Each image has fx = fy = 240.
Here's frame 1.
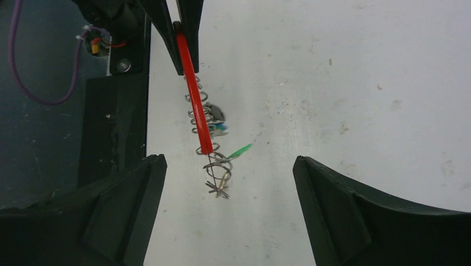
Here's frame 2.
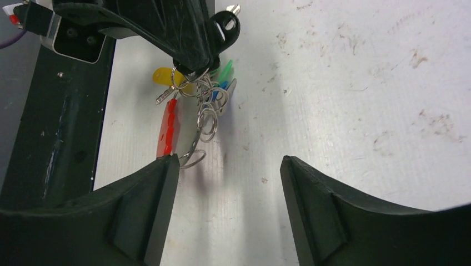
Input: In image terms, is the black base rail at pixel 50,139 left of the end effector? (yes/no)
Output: yes
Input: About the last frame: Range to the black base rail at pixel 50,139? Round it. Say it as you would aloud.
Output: thirty-one centimetres
